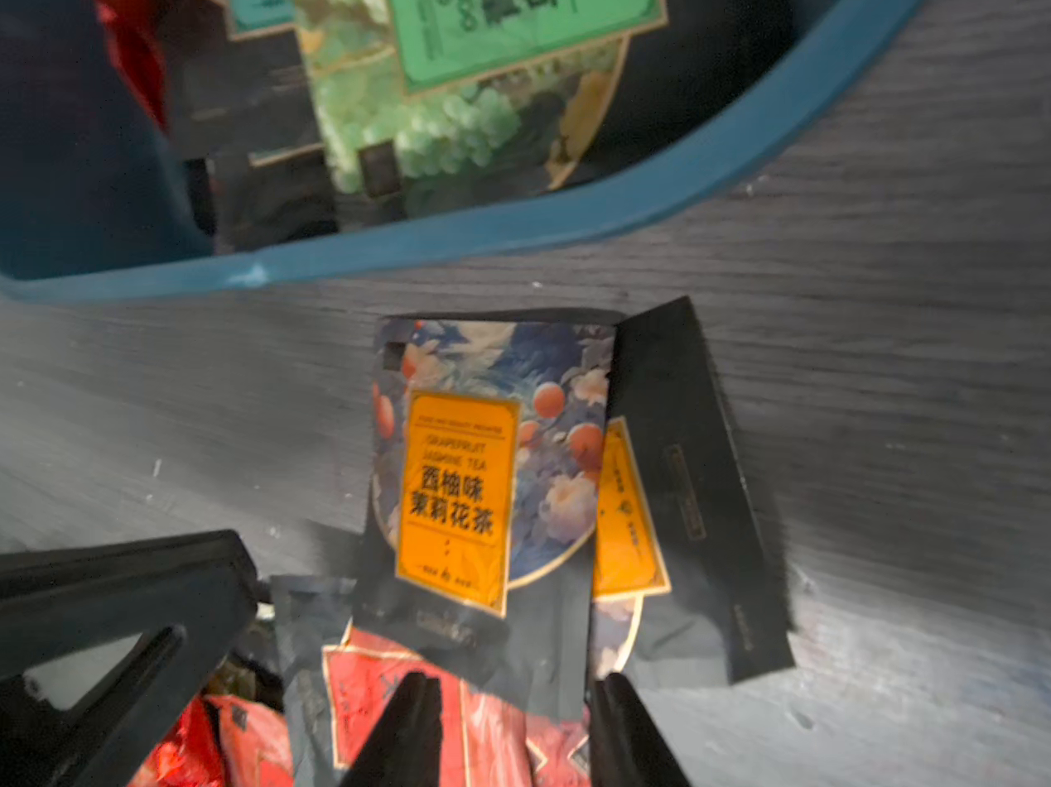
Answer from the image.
Check the length of the orange label seen at <456, 502>. A rough figure will do. Say it as you would aloud. Five centimetres
Depth estimate for the orange label seen at <456, 502>, please. A rough figure will do. Say it as you would aloud. Fourteen centimetres
